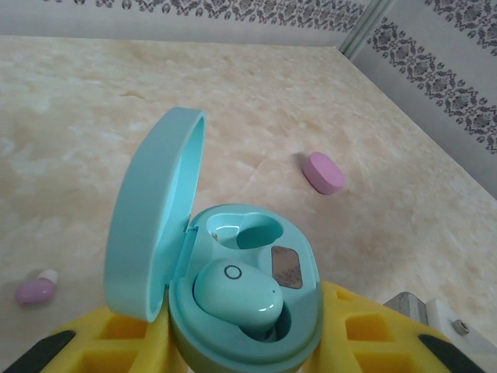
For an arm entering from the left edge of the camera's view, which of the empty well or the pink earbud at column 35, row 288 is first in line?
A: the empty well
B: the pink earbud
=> B
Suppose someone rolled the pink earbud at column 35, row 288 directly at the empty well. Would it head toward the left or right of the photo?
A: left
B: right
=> B
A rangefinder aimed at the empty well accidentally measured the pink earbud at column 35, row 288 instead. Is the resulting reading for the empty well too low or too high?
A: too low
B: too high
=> B
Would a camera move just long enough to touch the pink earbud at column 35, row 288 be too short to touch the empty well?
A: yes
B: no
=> B
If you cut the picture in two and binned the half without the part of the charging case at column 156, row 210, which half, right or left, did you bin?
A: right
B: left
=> A
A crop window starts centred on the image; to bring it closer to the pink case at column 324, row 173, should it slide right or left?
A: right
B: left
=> A
